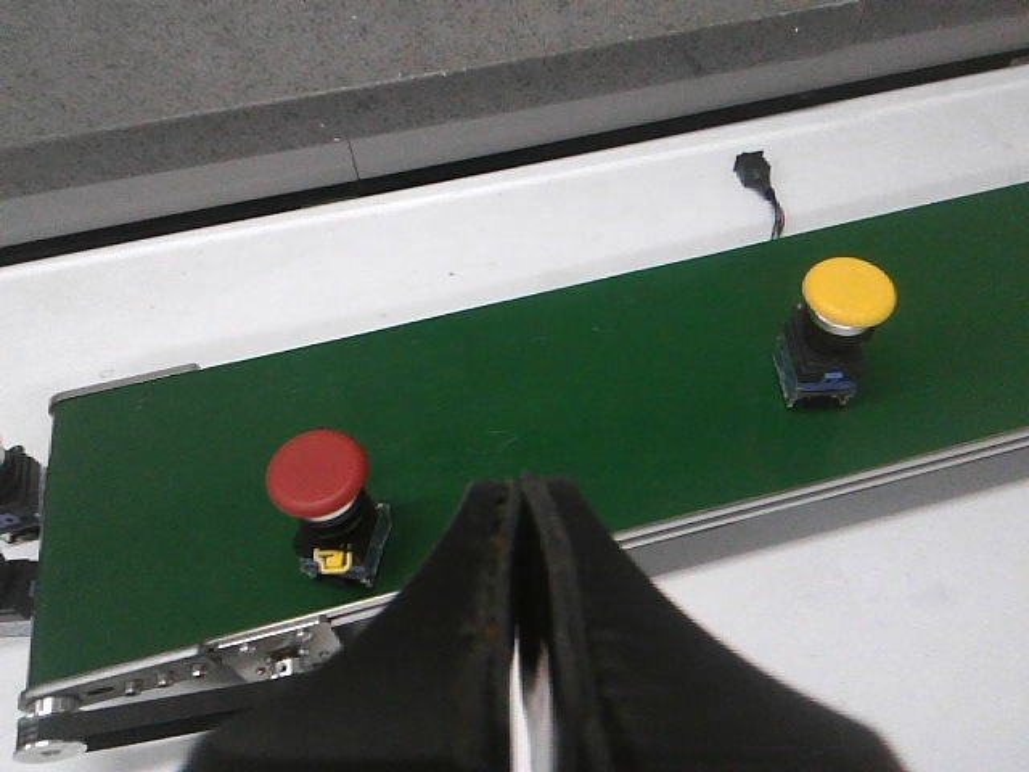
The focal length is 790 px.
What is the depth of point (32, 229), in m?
0.557
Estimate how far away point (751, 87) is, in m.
0.596
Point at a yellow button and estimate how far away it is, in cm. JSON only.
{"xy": [848, 290], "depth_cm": 35.0}
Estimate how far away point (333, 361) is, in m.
0.422
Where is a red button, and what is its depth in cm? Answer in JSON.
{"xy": [319, 470], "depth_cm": 31.3}
